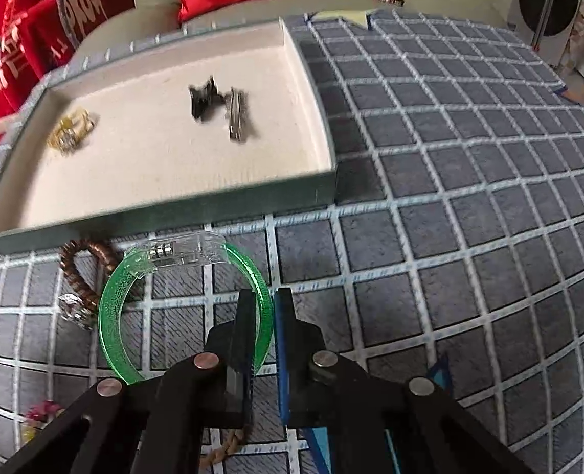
<question>What distance separates the surface at (43,108) from the camera? Tell me briefly.</question>
<answer>About 254 mm from the camera.</answer>
<question>Is the separation between the worktop at (474,229) and the camera under 290 mm? Answer yes or no.</question>
<answer>Yes.</answer>
<question>Of the two, the surface at (91,170) and the surface at (264,272), which one is farther back? Tell me briefly.</question>
<answer>The surface at (91,170).</answer>
<question>For this image, is the camera closer to the surface at (67,56) or not, when compared with the surface at (318,369)? Answer yes or no.</question>
<answer>No.</answer>
<question>the surface at (352,51) vs the surface at (317,390), which is further away
Answer in a sentence.</question>
<answer>The surface at (352,51) is further.</answer>
<question>How far does the worktop at (474,229) sit from the surface at (67,56)? Tell me briefly.</question>
<answer>Around 918 mm.</answer>
